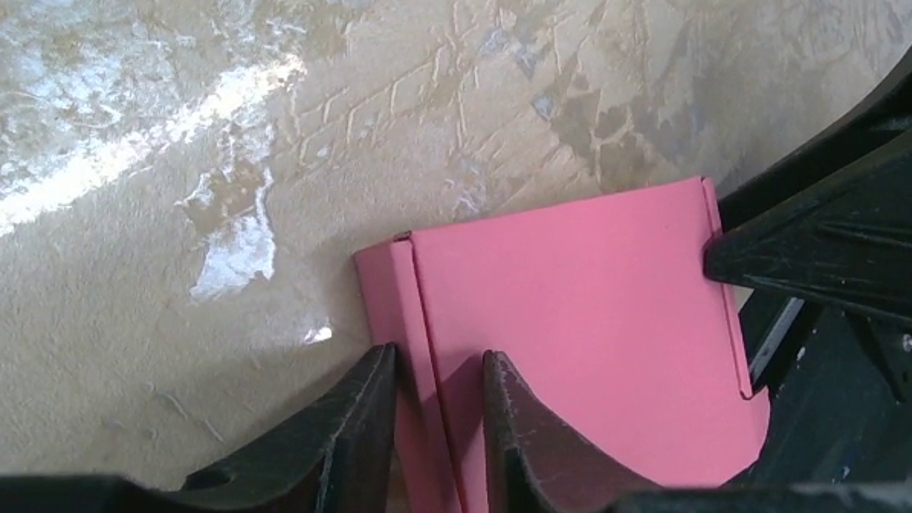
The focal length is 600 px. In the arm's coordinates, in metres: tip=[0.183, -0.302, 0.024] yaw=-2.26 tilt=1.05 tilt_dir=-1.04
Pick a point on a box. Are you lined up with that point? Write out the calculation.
Box: pixel (584, 307)
Spot straight below the gripper: (438, 362)
Gap right in the image ≈ 0.045 m
Gap up in the image ≈ 0.015 m
Image right, in the arm's axes = (cos(yaw), sin(yaw)) = (cos(-2.26), sin(-2.26)) = (-0.636, -0.772)
Image up, in the arm's axes = (-sin(yaw), cos(yaw)) = (0.772, -0.636)
Move = gap right × image right + gap up × image up = 0.045 × (-0.636, -0.772) + 0.015 × (0.772, -0.636) = (-0.017, -0.044) m
Target = tip + move = (0.183, -0.302) + (-0.017, -0.044) = (0.166, -0.346) m
Distance to move = √((-0.017)² + (-0.044)²) = 0.047 m
Lined up (within 0.02 m)? 0.047 ≥ 0.02, so no
